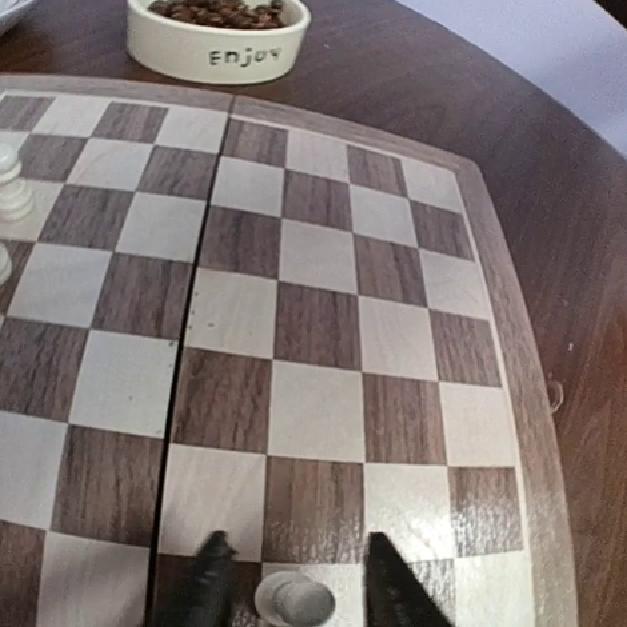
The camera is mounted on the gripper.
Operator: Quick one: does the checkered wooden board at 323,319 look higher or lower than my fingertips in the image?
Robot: Higher.
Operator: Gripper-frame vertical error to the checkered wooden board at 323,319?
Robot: Up 2.4 cm.
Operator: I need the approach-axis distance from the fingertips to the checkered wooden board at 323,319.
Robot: 7.6 cm.
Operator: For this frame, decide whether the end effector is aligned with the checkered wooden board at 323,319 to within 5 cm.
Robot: Yep.
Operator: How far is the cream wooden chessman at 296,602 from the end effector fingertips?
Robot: 1.3 cm.
